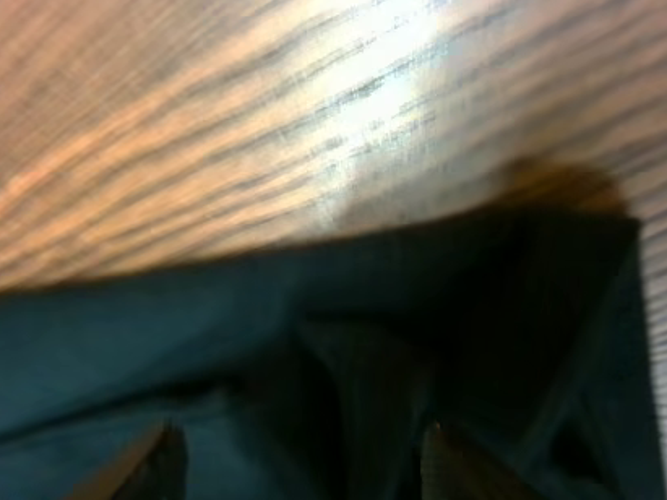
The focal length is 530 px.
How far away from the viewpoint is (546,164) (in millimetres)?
123

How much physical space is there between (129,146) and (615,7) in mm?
122

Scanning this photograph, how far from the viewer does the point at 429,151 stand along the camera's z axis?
0.420 ft

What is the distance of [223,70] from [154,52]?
20 mm

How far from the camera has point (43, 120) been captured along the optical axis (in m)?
0.149

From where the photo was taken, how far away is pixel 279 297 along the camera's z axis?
0.149 m

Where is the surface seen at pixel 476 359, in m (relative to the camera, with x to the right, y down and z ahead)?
(0.036, 0.028, 0.135)

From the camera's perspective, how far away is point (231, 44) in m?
0.131

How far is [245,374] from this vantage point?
0.160 metres

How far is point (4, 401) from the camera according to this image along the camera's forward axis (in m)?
0.189

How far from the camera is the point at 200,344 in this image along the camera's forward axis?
0.162m

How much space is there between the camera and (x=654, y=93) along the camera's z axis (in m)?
0.114

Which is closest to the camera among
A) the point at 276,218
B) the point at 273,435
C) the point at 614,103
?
the point at 614,103

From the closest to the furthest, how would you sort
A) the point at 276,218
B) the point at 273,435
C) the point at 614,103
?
the point at 614,103 < the point at 276,218 < the point at 273,435

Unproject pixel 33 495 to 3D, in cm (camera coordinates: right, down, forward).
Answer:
(-12.1, 9.9, 20.3)

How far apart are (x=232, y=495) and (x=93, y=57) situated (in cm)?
14.4

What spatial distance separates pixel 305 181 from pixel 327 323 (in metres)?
0.040

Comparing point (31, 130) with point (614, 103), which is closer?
point (614, 103)

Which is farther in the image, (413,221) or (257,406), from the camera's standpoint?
(257,406)

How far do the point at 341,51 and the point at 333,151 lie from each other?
0.078ft

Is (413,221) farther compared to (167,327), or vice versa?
(167,327)

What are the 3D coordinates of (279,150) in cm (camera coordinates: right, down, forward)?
(-1.4, -2.6, 13.6)

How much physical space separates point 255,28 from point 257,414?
0.364 ft
